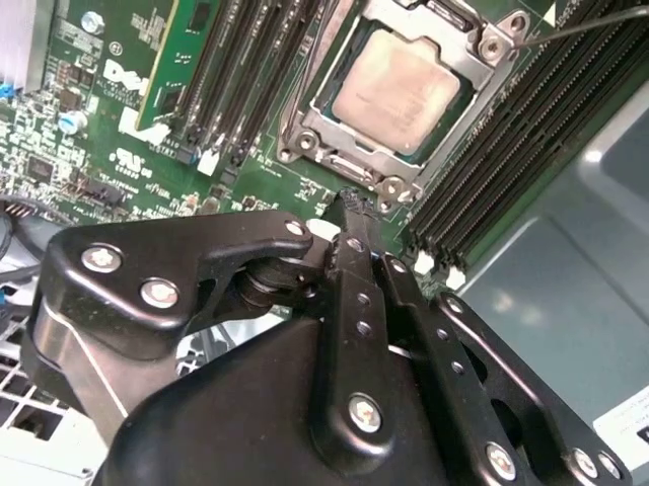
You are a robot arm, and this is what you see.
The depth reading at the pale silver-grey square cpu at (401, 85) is 16.4 cm.
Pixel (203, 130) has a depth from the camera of 17.8 cm.
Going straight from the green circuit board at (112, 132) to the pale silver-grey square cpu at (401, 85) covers 13.2 cm.
